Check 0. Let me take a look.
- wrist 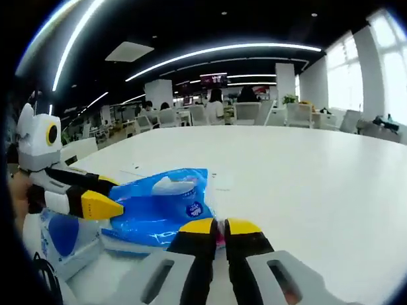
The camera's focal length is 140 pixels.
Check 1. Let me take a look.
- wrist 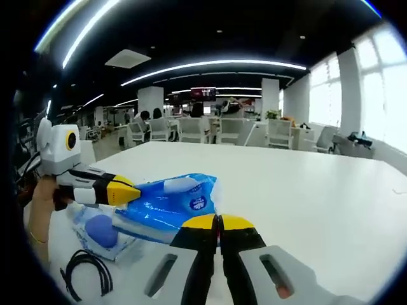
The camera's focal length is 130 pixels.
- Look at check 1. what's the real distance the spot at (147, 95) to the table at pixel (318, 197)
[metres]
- 6.5 m
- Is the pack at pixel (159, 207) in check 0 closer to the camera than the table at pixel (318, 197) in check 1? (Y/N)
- Y
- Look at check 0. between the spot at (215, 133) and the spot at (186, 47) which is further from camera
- the spot at (186, 47)
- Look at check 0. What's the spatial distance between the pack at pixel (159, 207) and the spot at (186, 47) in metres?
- 4.5 m
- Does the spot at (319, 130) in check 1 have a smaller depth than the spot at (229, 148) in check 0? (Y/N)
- N
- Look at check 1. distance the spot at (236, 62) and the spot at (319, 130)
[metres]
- 3.5 m
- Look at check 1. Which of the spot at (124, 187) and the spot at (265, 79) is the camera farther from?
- the spot at (265, 79)
